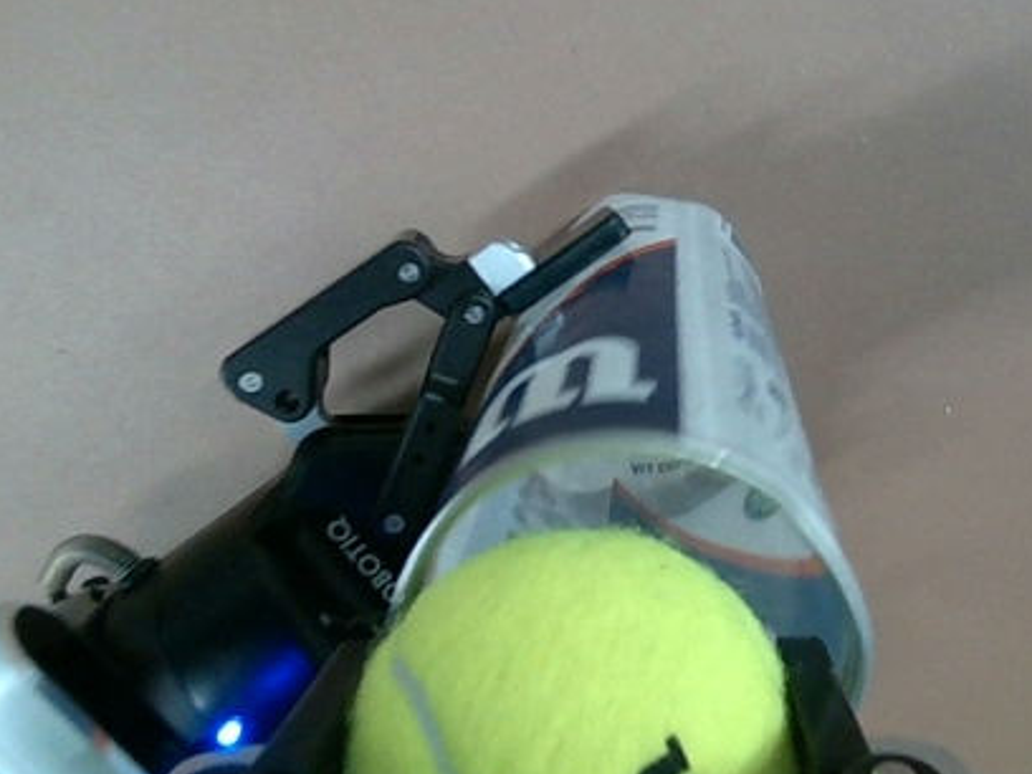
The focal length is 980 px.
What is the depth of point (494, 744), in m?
0.11
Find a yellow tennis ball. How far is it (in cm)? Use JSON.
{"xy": [570, 744], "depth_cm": 11.1}
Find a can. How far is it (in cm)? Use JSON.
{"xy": [636, 398], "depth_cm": 18.4}
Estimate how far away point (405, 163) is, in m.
0.34
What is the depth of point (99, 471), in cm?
37.3
